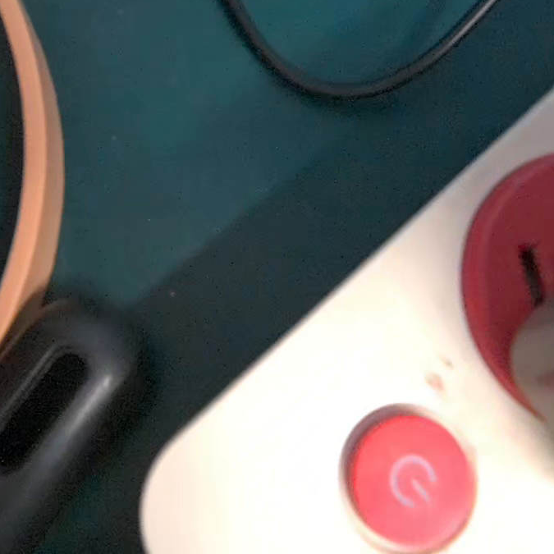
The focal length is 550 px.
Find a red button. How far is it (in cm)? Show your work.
Location: (411, 476)
Endpoints: (358, 438), (463, 526)
Size in the image = sqrt((463 - 358)^2 + (526 - 438)^2) = 137 px
Real size: about 1.7 cm
Distance = focal length * real size / size in the image = 550 * 1.7 / 137 = 6.8 cm
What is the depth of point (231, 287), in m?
0.10
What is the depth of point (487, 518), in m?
0.07
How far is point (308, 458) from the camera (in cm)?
7.1
